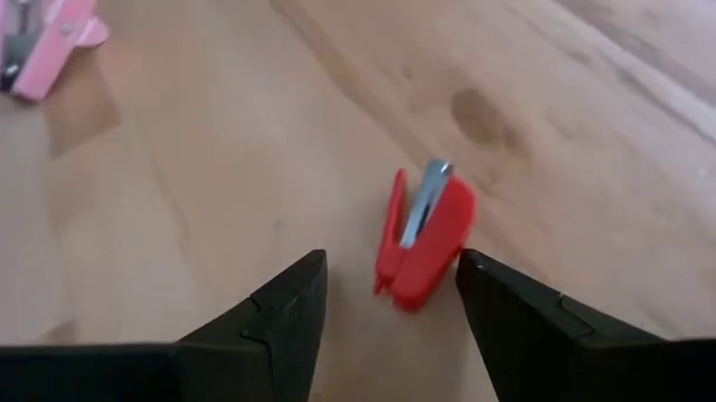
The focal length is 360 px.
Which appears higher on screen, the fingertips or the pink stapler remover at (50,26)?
The pink stapler remover at (50,26).
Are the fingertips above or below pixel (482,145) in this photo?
Below.
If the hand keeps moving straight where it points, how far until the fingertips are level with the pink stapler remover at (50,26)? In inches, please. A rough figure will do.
3 in.
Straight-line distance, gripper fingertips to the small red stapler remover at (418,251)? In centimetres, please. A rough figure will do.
1 cm.
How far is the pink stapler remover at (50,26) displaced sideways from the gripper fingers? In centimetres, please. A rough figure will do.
14 cm left.
